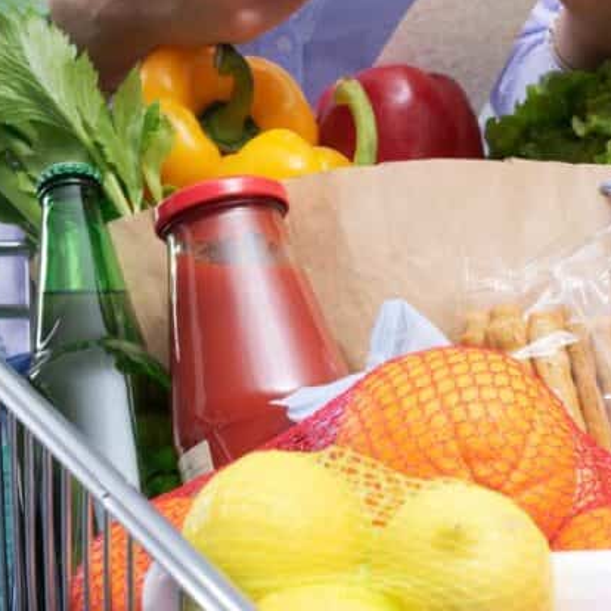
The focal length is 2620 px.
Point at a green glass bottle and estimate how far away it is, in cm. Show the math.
Position in the image: (96, 337)
Edges: (50, 167), (145, 493)
Size in pixels = sqrt((145 - 50)^2 + (493 - 167)^2) = 340 px
Actual size ≈ 14.4 cm
Distance = focal length * actual size / size in pixels = 2620 * 14.4 / 340 = 111.0 cm
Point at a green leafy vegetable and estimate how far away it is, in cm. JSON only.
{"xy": [5, 96], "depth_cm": 115.9}
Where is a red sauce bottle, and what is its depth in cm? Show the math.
Position in the image: (236, 320)
Edges: (233, 177), (239, 456)
Size in pixels = sqrt((239 - 233)^2 + (456 - 177)^2) = 279 px
Actual size ≈ 11.4 cm
Distance = focal length * actual size / size in pixels = 2620 * 11.4 / 279 = 107.1 cm
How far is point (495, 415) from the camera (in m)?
0.985
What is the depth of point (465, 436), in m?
0.981
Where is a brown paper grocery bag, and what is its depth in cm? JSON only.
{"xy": [405, 236], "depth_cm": 112.9}
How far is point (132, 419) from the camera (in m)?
1.109
